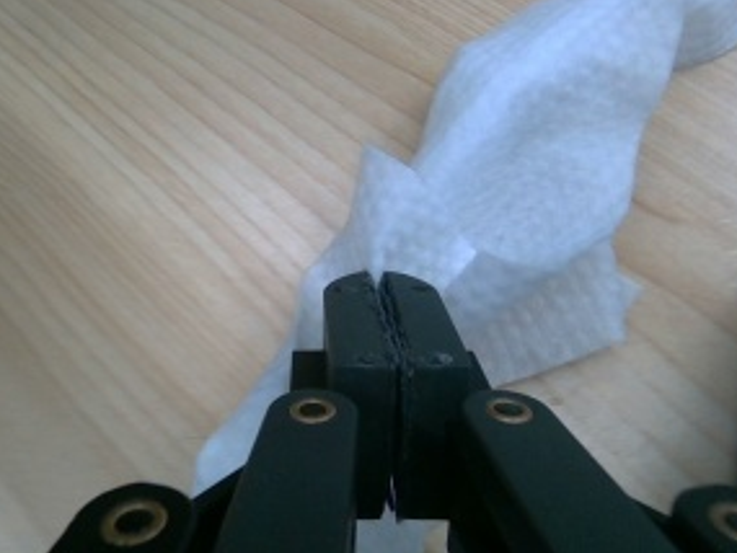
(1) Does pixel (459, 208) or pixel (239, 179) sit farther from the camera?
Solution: pixel (239, 179)
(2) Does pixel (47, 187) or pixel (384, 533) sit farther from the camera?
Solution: pixel (47, 187)
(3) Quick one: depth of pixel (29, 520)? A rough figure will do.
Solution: 4in
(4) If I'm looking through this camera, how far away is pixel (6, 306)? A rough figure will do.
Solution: 5in
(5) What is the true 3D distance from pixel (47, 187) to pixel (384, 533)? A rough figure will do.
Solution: 4in
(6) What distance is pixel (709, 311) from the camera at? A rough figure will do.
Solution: 5in
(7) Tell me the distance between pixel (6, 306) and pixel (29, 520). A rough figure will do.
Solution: 2in
